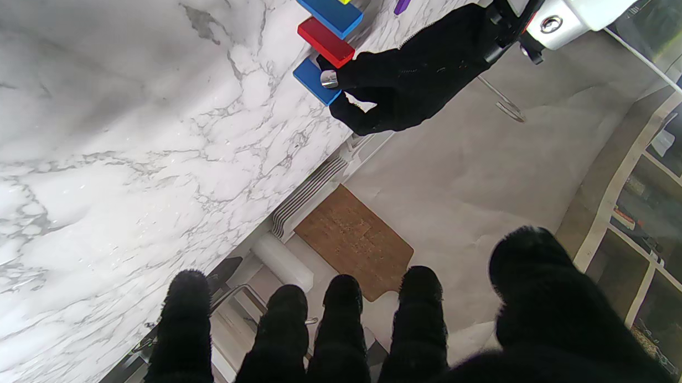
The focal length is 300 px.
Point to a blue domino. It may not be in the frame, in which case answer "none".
(314,79)
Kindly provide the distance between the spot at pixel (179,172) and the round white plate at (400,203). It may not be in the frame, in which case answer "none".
none
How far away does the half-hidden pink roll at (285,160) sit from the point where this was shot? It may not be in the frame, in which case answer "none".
none
